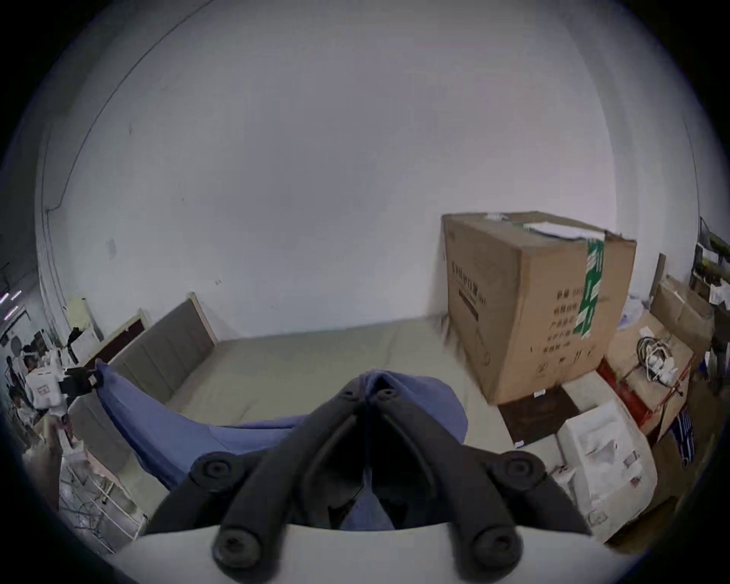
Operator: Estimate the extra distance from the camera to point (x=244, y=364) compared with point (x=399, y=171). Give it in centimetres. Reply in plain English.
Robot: The distance from the camera to point (x=244, y=364) exceeds that to point (x=399, y=171) by 14.8 centimetres.
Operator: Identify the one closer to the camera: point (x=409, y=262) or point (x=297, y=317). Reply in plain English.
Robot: Looking at point (x=409, y=262) and point (x=297, y=317), the camera sits closer to point (x=409, y=262).
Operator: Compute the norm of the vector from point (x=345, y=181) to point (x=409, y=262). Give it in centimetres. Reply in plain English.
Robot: The actual distance between point (x=345, y=181) and point (x=409, y=262) is close to 46.9 centimetres.
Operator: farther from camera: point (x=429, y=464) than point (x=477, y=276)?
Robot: No.
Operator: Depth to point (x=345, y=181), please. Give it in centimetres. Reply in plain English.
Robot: Point (x=345, y=181) is at a depth of 85.9 centimetres.
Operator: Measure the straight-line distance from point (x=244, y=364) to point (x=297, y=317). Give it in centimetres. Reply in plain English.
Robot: A straight line from point (x=244, y=364) to point (x=297, y=317) would be 39.2 centimetres long.
